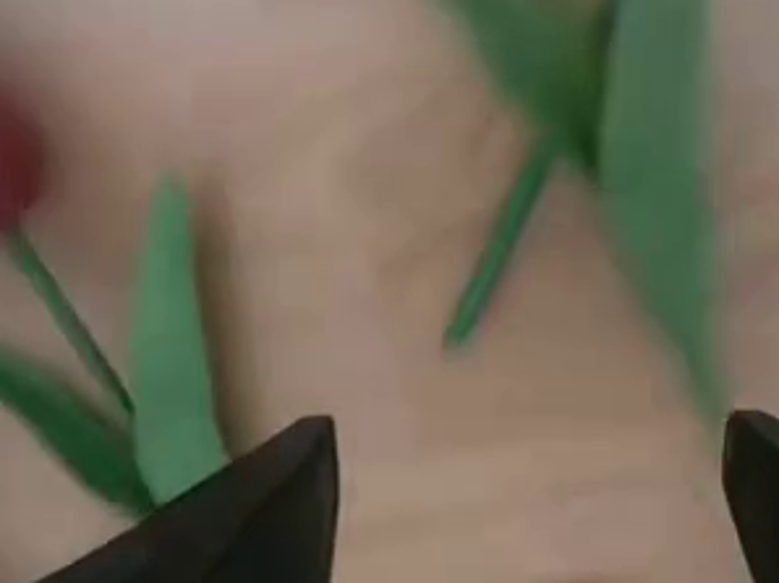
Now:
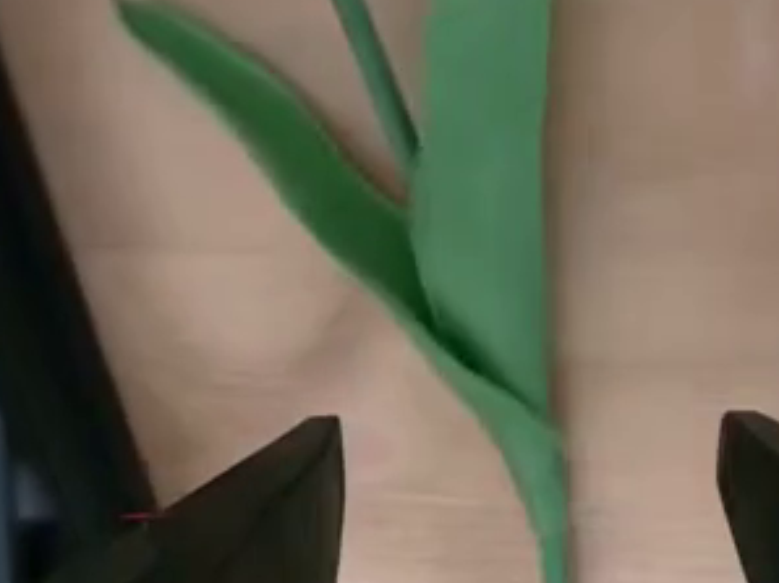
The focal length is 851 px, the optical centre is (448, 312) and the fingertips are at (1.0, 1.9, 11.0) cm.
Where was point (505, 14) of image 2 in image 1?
[181, 337]
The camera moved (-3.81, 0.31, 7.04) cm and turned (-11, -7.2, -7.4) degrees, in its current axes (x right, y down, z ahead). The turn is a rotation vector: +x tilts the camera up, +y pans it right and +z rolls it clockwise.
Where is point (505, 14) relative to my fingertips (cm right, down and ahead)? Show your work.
In image 1: (181, 337)
Lens distortion: small
Corrected for the turn = (181, 337) rotated by (11, 7.2, 7.4) degrees = (301, 147)
Shift in x = 301 - 505 = -204 px
Pixels from centre = 301 - 448 = -147 px
Depth = (focal length * move right - pixels from centre * move ahead) / shift = (851 * (-3.81) - (-147) * 7.04) / (-204) = (-3242.31 - (-1034.88)) / (-204) = -2207.43 / (-204) = 10.8 cm
Right of the camera = (x - centre x) * depth / focal length = (505 - 448) * 10.8 / 851 = 0.7 cm
Down from the camera = (y - centre y) * depth / focal length = (14 - 312) * 10.8 / 851 = -3.8 cm
From the fingertips = (right, down, depth) - fingertips = (0.7, -3.8, 10.8) - (1.0, 1.9, 11.0) = (-0.3, -5.7, -0.2) cm
Between the fingers? no
